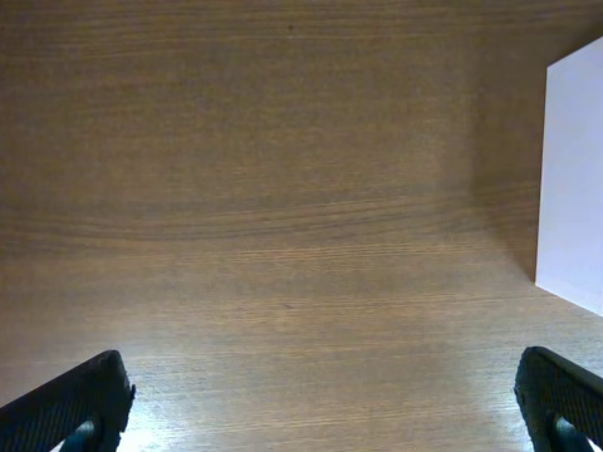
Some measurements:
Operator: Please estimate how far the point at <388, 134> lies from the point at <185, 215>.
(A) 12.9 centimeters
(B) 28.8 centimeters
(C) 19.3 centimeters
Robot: C
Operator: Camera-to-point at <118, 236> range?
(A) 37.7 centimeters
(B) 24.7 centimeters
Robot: A
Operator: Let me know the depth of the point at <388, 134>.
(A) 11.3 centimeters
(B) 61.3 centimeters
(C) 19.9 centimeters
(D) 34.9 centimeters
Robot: D
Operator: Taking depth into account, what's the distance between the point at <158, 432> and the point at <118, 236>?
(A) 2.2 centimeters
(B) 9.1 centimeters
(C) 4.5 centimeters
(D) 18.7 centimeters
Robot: D
